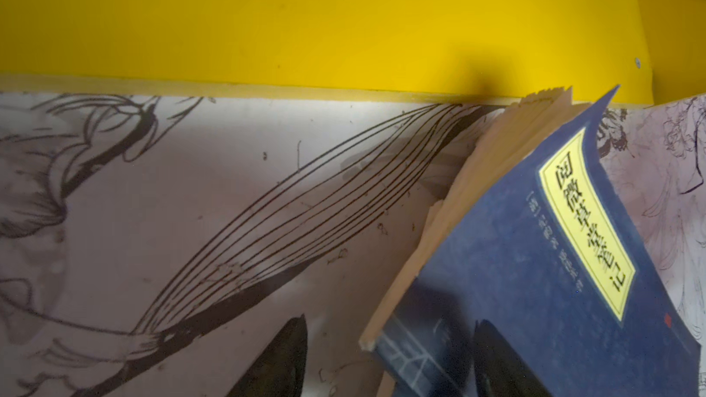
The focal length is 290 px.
the book @ (531,257) alignment move from the gripper axis = 5.8 cm to the right, 0.6 cm up
the yellow label @ (582,217) alignment move from the gripper axis = 9.3 cm to the right, 0.8 cm up
